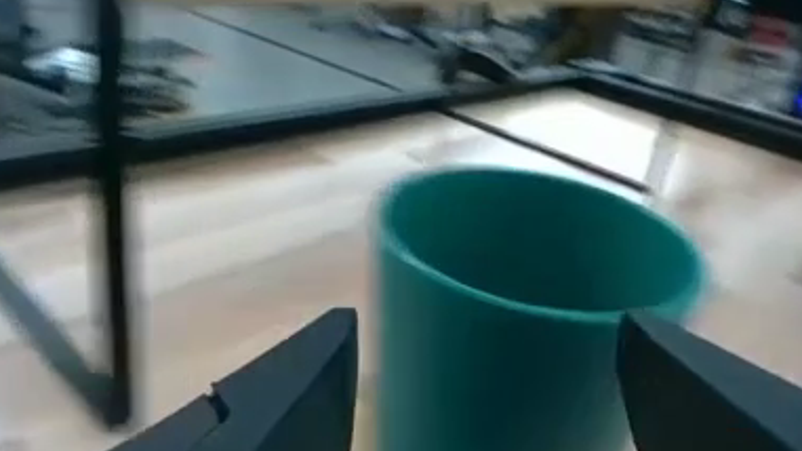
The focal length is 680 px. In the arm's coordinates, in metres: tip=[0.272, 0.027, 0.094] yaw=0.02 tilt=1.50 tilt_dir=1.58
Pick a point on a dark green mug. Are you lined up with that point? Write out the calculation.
Dark green mug: at (529, 369)
Spot straight below the gripper: below the picture
Offset right in the picture ≈ 0.013 m
Offset up in the picture ≈ 0.020 m
Picture right, in the arm's axes = (cos(yaw), sin(yaw)) = (cos(0.02), sin(0.02)) = (1.000, 0.020)
Picture up, in the arm's axes = (-sin(yaw), cos(yaw)) = (-0.020, 1.000)
Move = offset right × picture right + offset up × picture up = 0.013 × (1.000, 0.020) + 0.020 × (-0.020, 1.000) = (0.013, 0.020) m
Goal = tip + move = (0.272, 0.027) + (0.013, 0.020) = (0.285, 0.047) m
Distance to move = √(0.013² + 0.020²) = 0.024 m
Lined up (within 0.02 m)? 0.024 ≥ 0.02, so no
